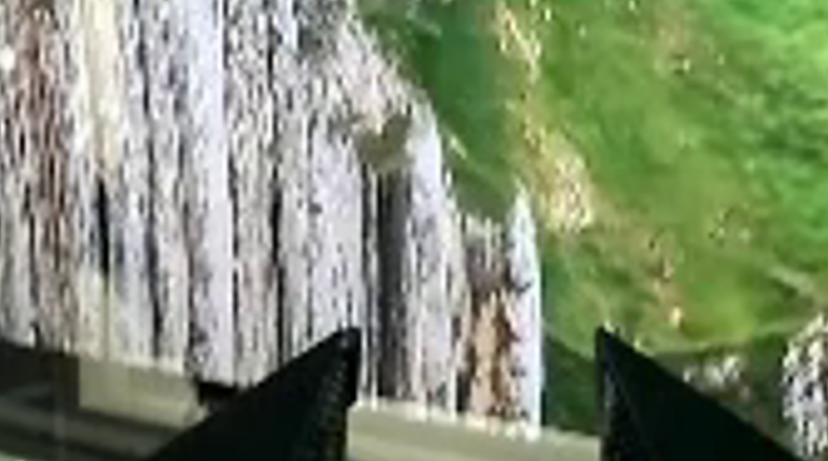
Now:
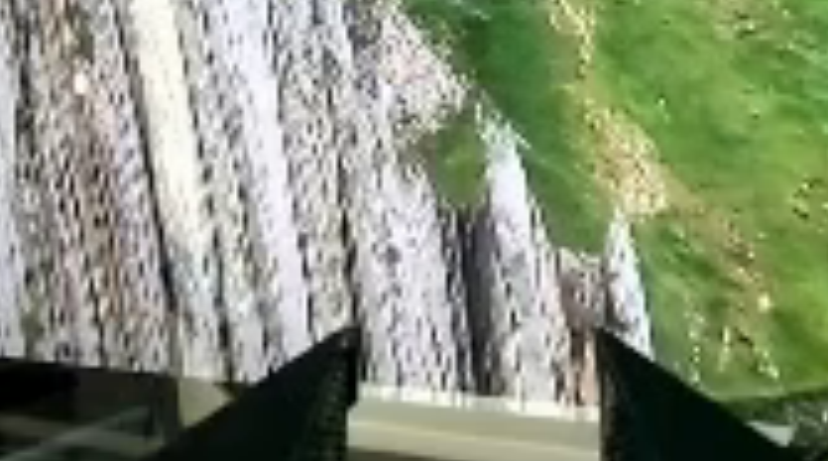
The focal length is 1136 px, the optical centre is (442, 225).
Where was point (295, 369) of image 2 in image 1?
on the gripper
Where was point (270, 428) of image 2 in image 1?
on the gripper
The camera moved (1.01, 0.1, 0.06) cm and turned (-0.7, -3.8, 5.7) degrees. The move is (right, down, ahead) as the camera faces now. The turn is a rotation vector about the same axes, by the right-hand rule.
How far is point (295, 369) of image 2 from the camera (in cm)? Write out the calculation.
Same point in image 1: it moves with the camera, so can't triangulate
Depth by eye ≈ 15.0 cm
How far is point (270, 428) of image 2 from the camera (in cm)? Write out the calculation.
Same point in image 1: it moves with the camera, so can't triangulate
Depth by eye ≈ 12.9 cm
